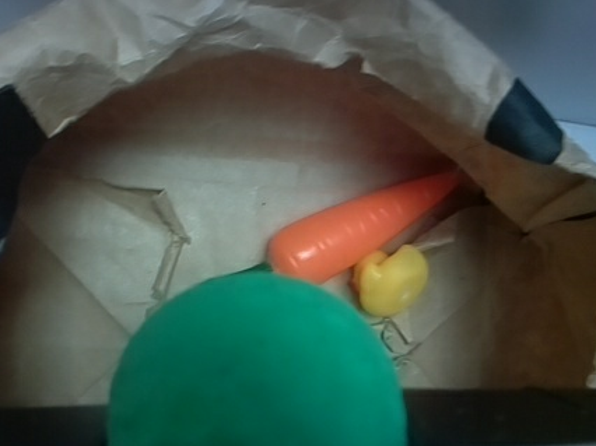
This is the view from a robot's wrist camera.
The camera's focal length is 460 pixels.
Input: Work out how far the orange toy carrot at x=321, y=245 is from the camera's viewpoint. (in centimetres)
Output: 19.4 cm
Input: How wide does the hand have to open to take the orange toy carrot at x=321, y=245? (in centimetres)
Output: 2.3 cm
